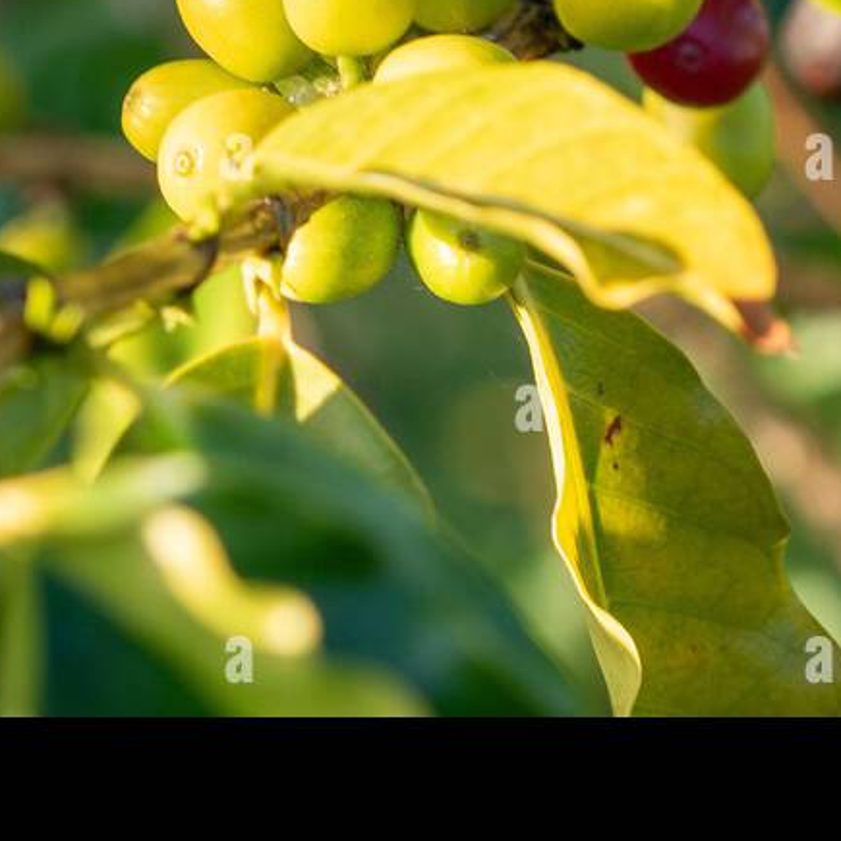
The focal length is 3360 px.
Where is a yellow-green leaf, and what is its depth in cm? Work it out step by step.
Position in the image: (542, 178)
Endpoints: (290, 118), (774, 254)
Size in pixels = √((774 - 290)² + (254 - 118)²) = 503 px
Actual size ≈ 3.7 cm
Distance = focal length × actual size / size in pixels = 3360 × 3.7 / 503 = 24.7 cm
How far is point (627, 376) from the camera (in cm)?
28.3
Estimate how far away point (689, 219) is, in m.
0.247
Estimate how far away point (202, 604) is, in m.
0.251
